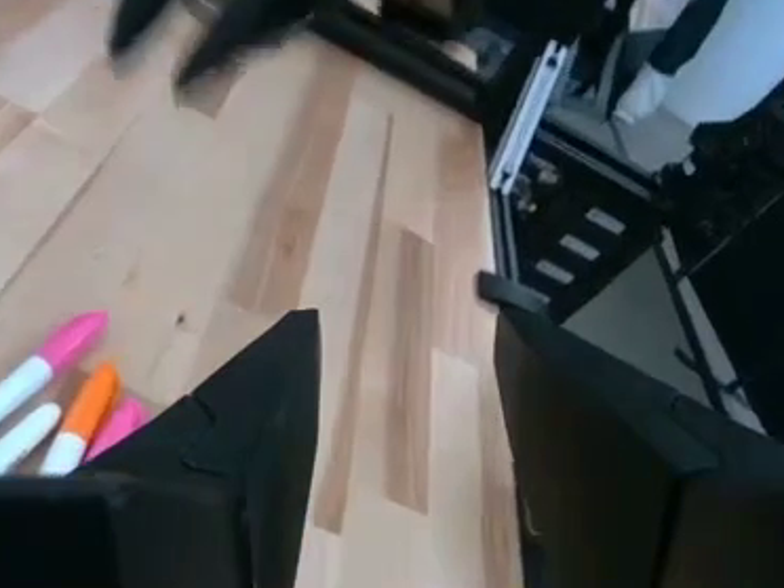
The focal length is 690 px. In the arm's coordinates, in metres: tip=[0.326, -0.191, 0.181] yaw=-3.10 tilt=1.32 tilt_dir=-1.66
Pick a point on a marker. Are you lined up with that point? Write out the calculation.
Marker: pixel (68, 342)
Spot straight below the gripper: below the picture
Error right in the picture ≈ -0.056 m
Error up in the picture ≈ 0.124 m
Picture right, in the arm's axes = (cos(yaw), sin(yaw)) = (cos(-3.10), sin(-3.10)) = (-0.999, -0.042)
Picture up, in the arm's axes = (-sin(yaw), cos(yaw)) = (0.042, -0.999)
Move = error right · picture right + error up · picture up = -0.056 · (-0.999, -0.042) + 0.124 · (0.042, -0.999) = (0.061, -0.122) m
Target = tip + move = (0.326, -0.191) + (0.061, -0.122) = (0.387, -0.313) m
Length of the move = √(0.061² + (-0.122)²) = 0.136 m
Lined up (within 0.02 m)? 0.136 ≥ 0.02, so no
